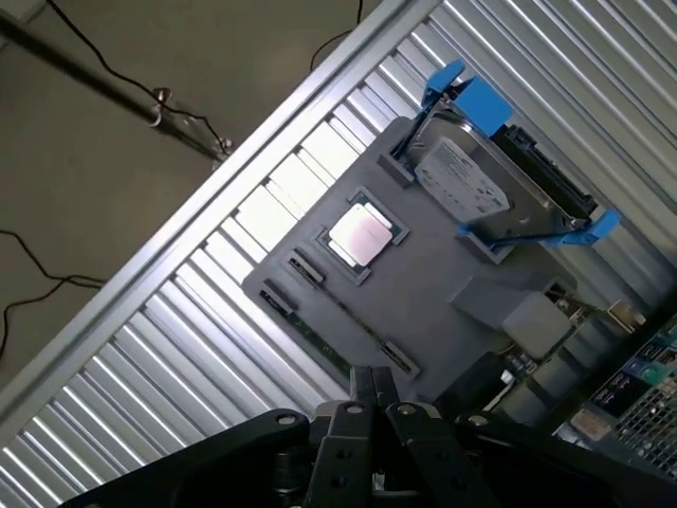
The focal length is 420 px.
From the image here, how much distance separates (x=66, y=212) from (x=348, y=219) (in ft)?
3.91

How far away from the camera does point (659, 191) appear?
36.2cm

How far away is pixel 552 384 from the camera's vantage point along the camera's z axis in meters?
0.37

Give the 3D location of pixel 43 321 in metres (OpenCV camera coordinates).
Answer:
(-0.869, 0.185, 1.219)

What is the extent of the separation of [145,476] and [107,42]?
4.854ft

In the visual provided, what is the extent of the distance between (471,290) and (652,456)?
0.16 metres

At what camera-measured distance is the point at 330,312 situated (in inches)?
14.23

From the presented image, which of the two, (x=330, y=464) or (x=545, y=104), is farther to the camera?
(x=545, y=104)

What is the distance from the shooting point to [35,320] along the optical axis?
1220 mm

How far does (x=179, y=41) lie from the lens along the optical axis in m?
1.21

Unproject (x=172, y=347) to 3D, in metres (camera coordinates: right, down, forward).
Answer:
(-0.148, 0.080, 0.372)

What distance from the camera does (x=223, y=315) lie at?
371 millimetres

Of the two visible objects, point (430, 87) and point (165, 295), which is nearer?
point (430, 87)

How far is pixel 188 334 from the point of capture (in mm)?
372

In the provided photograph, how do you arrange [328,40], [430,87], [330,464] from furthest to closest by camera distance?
[328,40] > [430,87] > [330,464]

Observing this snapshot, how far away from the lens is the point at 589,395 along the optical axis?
0.35 metres

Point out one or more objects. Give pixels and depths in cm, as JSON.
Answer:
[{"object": "ram", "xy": [314, 326], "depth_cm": 36.2}, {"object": "floor", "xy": [62, 285], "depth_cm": 121.5}, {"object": "grey holder tray", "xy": [424, 295], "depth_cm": 36.0}]

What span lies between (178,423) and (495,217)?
1.049ft
